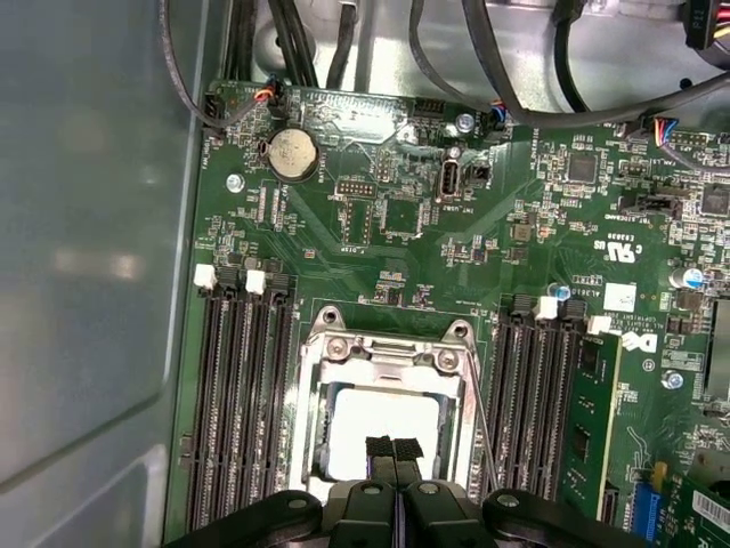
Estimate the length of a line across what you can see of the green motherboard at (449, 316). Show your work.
Physical size ≈ 22.6 cm
Edge pixels: (187, 314), (716, 319)
Size in pixels = √((716 − 187)² + (319 − 314)²) = 529 px
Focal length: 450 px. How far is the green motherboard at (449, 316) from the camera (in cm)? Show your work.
Distance from the camera = focal length × physical size ÷ size in pixels = 450 × 22.6 ÷ 529 = 19.2 cm
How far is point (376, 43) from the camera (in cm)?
20.6
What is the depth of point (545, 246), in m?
0.192
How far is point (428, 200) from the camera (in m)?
0.192
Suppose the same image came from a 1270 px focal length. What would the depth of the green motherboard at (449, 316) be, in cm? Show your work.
Distance from the camera = focal length × physical size ÷ size in pixels = 1270 × 22.6 ÷ 529 = 54.3 cm
